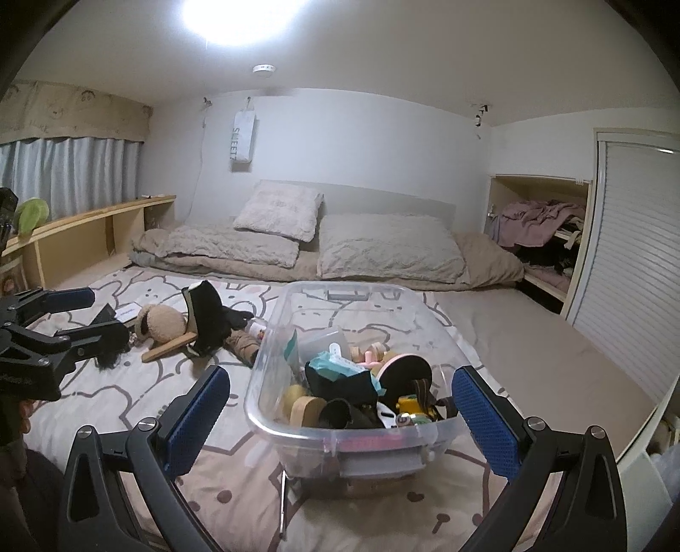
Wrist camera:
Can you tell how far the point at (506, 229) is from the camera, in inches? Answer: approx. 48 in
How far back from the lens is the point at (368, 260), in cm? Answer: approx. 109 cm
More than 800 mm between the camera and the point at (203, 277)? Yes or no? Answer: yes
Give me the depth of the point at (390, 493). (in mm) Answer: approx. 296 mm
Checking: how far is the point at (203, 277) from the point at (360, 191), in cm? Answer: approx. 92 cm
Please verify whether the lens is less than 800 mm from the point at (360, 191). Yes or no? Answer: no
